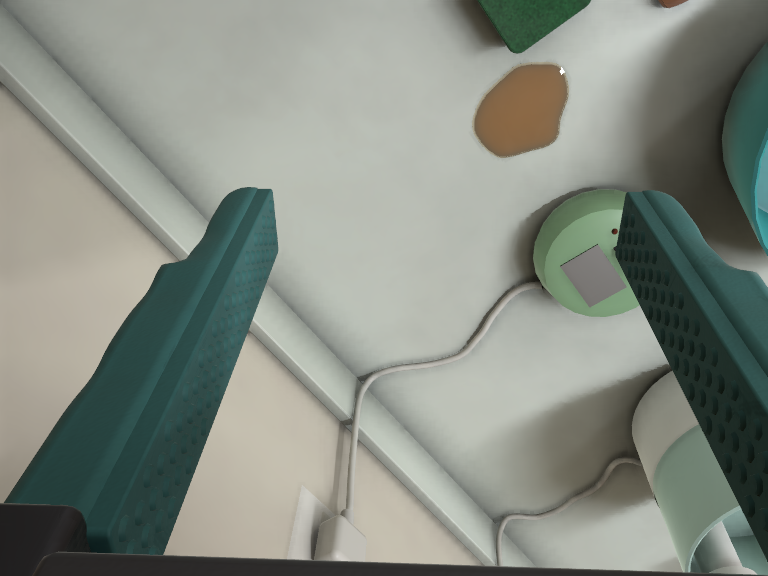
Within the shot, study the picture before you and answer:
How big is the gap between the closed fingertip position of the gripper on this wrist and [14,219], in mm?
369

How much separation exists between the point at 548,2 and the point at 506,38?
0.04 m

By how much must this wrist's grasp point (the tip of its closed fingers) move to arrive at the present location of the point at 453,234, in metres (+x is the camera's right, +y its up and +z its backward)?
(0.045, 0.030, -0.437)

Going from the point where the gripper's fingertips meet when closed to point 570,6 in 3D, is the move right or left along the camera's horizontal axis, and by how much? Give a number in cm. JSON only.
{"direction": "right", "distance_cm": 11.2}

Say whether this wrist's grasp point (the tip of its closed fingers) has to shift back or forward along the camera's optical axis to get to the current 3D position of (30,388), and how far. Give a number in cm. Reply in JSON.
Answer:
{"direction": "forward", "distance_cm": 21.7}

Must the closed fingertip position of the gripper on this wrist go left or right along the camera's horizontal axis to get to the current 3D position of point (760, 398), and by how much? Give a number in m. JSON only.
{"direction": "right", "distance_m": 0.037}

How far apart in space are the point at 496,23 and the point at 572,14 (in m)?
0.05

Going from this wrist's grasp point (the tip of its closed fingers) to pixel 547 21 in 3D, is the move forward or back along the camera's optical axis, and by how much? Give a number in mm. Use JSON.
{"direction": "forward", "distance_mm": 316}

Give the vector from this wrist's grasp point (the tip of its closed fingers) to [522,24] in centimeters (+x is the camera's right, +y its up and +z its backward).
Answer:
(8.1, 16.6, -31.8)

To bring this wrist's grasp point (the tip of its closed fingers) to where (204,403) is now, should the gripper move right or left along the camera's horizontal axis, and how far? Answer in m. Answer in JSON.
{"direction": "left", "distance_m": 0.043}

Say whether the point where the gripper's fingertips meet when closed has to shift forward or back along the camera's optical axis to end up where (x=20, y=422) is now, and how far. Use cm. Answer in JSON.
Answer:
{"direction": "forward", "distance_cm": 20.1}

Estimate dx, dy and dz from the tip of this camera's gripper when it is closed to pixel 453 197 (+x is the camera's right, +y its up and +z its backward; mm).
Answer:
(43, 60, -420)

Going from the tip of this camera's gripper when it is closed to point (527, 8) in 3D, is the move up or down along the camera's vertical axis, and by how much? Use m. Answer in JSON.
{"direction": "up", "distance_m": 0.175}

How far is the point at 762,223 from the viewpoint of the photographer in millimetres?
541

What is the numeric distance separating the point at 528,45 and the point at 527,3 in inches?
1.09

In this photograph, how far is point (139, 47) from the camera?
0.54 m

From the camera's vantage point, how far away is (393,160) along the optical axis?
57.3 centimetres

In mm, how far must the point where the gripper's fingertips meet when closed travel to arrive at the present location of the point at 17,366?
312

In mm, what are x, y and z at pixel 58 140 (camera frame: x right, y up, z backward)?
(-240, 109, -517)

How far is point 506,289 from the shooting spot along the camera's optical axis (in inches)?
24.77
